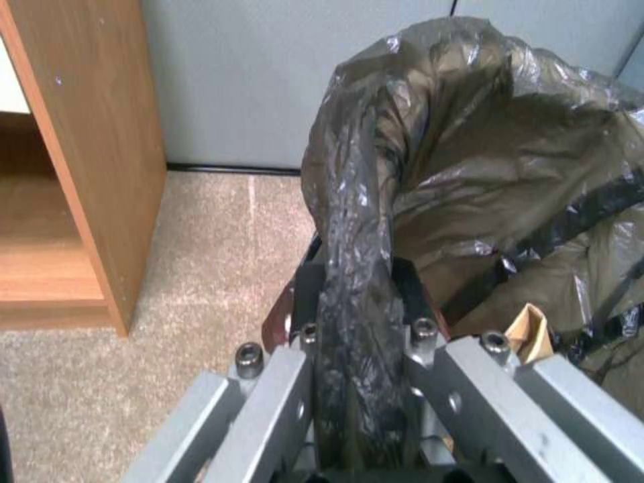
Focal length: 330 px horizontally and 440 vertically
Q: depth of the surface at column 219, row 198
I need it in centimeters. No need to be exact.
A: approx. 72 centimeters
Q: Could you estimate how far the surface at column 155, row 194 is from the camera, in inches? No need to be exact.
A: approx. 25 inches
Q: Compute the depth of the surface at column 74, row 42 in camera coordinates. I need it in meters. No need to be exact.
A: approx. 0.35 meters
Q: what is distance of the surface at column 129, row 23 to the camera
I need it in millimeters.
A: approx. 490 millimeters
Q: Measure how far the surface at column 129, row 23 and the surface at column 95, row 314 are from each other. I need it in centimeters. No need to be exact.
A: approx. 34 centimeters
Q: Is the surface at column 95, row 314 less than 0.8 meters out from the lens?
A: yes
